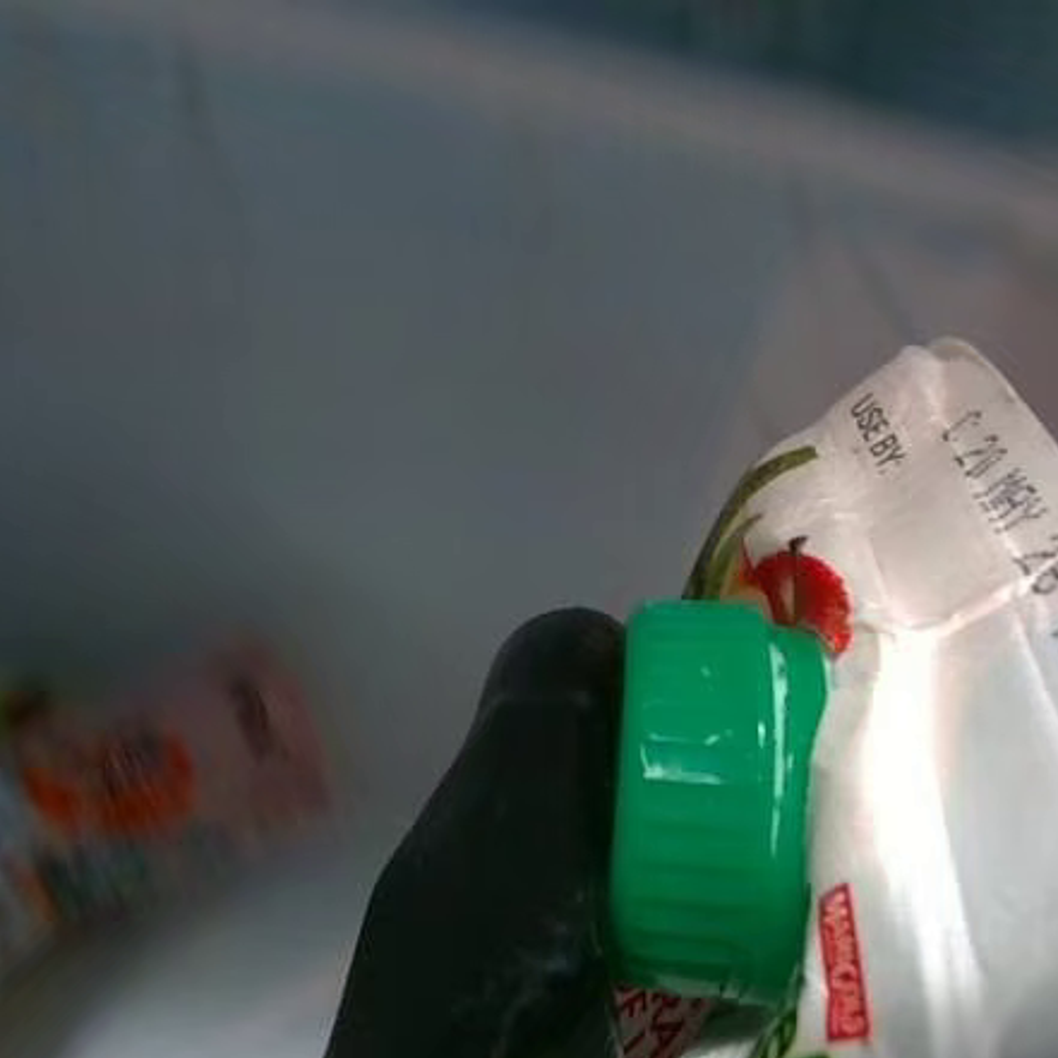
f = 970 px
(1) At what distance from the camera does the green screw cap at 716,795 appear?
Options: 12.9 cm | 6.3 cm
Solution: 6.3 cm
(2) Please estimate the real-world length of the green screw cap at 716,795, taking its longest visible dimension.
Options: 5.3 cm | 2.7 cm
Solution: 2.7 cm
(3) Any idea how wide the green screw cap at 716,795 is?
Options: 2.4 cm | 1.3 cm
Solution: 1.3 cm
